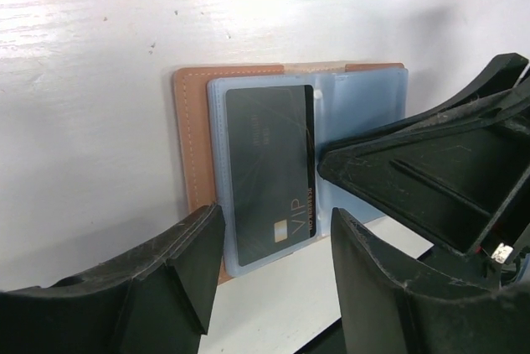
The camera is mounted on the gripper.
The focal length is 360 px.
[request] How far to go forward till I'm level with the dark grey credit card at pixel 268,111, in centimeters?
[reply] 5.2
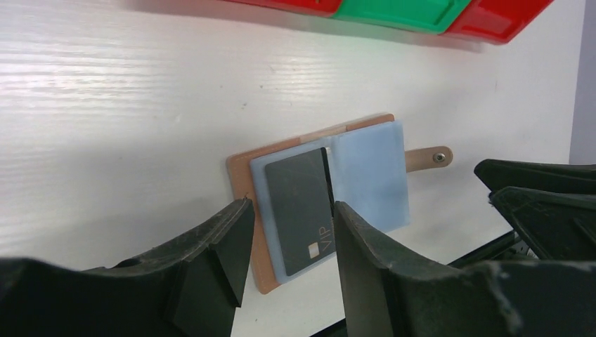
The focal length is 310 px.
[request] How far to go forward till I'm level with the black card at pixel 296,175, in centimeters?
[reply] 5.4
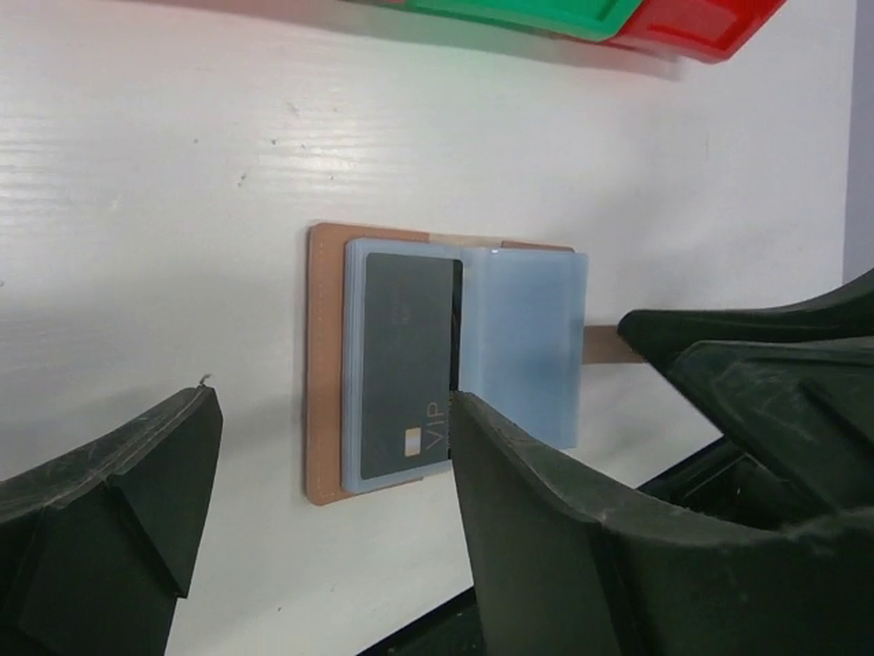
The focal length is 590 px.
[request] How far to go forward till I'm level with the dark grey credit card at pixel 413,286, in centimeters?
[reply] 8.3
